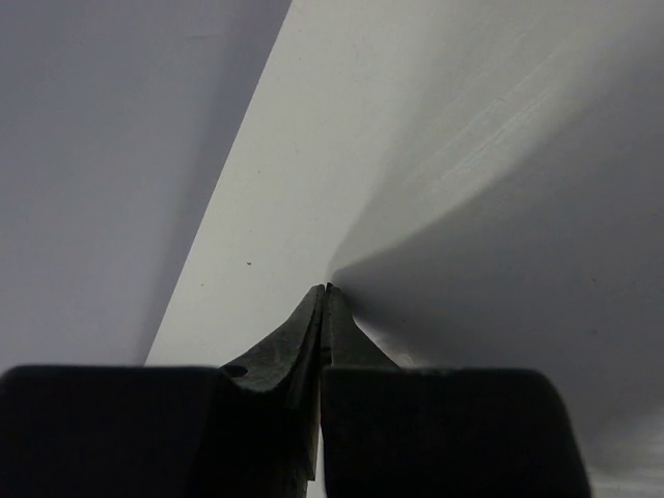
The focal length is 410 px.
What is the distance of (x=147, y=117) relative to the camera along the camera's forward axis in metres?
0.155

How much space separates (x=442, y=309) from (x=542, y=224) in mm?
38

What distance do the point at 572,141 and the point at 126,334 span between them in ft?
1.479

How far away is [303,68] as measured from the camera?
0.118 m

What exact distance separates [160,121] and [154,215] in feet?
0.258

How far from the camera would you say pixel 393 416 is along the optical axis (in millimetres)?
31

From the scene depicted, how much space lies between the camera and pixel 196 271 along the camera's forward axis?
0.816 feet

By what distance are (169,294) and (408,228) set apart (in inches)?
10.26

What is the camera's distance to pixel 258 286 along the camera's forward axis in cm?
19.0

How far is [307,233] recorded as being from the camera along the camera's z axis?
14.5 centimetres

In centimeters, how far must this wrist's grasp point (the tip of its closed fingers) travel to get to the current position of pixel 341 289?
1.0

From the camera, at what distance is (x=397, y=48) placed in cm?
9.3

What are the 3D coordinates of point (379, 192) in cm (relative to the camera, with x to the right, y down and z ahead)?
(1.1, -1.5, 11.3)

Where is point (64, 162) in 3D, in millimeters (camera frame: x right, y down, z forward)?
(-110, -34, 161)

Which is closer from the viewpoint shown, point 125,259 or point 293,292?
point 293,292

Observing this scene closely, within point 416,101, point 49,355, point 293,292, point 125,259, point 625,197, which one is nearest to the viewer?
point 625,197

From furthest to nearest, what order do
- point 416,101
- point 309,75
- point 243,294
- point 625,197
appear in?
1. point 243,294
2. point 309,75
3. point 416,101
4. point 625,197

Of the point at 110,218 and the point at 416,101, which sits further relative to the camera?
the point at 110,218

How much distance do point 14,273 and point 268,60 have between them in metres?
0.194

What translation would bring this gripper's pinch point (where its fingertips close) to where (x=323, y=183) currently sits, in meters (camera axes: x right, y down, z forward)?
(0.000, -0.039, -0.020)

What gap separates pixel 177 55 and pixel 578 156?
0.124 meters

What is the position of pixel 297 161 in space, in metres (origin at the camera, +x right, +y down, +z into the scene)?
(-0.014, -0.028, 0.136)

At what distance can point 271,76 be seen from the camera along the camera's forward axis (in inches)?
5.14

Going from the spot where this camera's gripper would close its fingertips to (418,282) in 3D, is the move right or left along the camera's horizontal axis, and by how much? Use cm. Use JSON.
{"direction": "right", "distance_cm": 2.7}

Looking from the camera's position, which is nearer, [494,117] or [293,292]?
[494,117]

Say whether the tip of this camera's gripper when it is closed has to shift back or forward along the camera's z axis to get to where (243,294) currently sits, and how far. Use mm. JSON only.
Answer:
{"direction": "forward", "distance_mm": 58}

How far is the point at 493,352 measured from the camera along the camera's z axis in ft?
0.340
